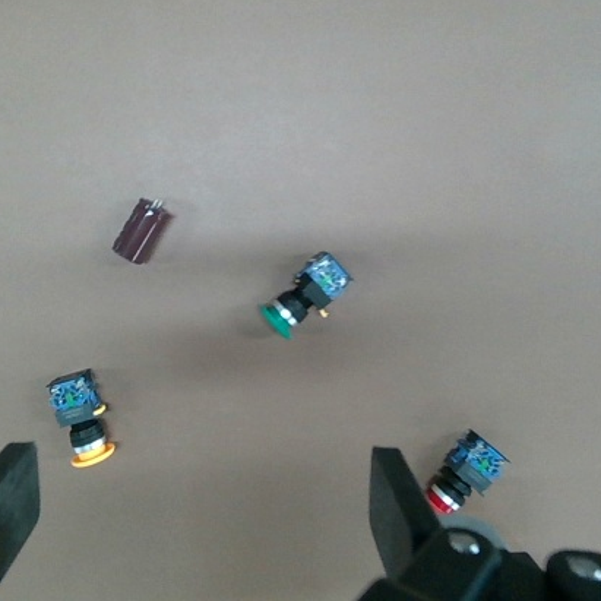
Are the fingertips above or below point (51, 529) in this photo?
Above.
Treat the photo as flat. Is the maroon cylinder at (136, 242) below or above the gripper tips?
Above.
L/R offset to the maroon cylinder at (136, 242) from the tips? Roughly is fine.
Left: 79 mm.
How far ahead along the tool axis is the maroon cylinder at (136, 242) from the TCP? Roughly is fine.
321 mm.
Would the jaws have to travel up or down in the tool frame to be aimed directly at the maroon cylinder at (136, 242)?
Up.
